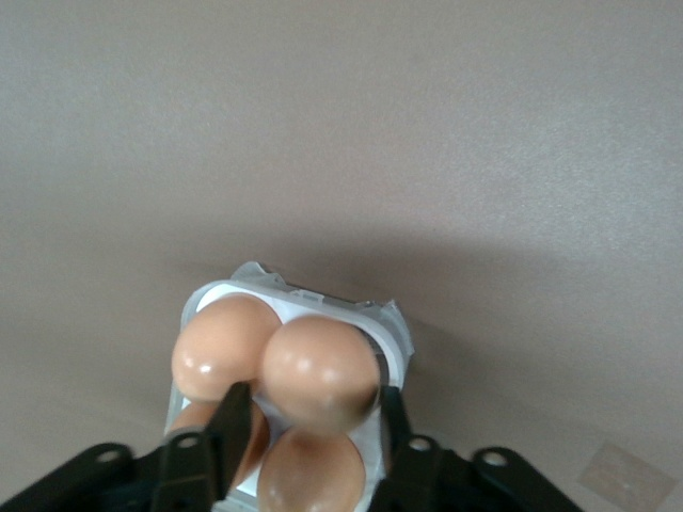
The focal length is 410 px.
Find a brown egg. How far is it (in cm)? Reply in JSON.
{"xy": [221, 344], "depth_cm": 15.7}
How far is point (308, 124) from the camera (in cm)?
19.9
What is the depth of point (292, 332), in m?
0.154
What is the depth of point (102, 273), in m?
0.243
